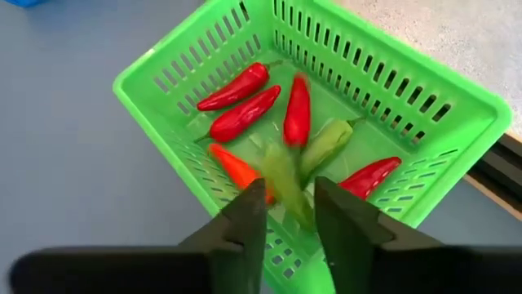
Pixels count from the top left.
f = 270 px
If this image were a map with north pointing down, which of the chili near [241, 172] or the glossy red toy chilli pepper near [238, 118] would lie further north?
Answer:
The chili
If detections are sorted by top-left-origin y in ascending order, which comes first, the chili near [241, 172] or the glossy red toy chilli pepper near [238, 118]?
Answer:
The glossy red toy chilli pepper
